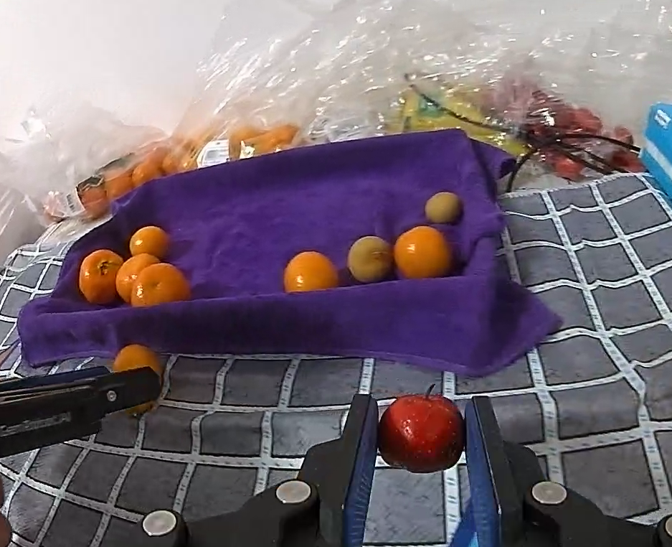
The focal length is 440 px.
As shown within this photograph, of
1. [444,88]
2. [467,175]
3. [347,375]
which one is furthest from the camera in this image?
[444,88]

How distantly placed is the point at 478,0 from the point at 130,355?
467mm

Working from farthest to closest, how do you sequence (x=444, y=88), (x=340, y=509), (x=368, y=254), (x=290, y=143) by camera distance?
(x=290, y=143) > (x=444, y=88) > (x=368, y=254) > (x=340, y=509)

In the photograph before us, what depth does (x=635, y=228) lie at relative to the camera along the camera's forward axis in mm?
247

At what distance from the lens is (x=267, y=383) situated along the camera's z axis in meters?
0.234

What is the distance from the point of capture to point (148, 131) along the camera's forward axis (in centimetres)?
52.1

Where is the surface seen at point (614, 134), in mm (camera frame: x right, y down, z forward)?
(242, -130, 325)

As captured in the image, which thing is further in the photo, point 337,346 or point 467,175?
point 467,175

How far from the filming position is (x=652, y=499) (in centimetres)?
12.0

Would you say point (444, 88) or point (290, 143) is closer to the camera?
point (444, 88)

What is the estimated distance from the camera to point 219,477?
19.3cm

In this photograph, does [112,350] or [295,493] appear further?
[112,350]

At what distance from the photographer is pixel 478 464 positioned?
89 mm

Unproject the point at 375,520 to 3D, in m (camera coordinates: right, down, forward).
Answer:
(0.012, 0.099, 0.158)

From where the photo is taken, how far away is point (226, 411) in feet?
0.736

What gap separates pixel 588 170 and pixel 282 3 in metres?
0.341

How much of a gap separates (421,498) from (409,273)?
0.130 metres

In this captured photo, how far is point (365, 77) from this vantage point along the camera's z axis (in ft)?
1.349

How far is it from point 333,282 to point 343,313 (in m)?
0.034

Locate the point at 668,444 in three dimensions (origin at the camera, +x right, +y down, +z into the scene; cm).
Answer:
(13.2, 7.0, 13.1)

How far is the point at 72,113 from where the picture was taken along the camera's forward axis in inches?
16.68

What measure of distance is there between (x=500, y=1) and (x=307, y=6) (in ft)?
0.690

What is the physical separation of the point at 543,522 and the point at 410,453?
4.7 cm
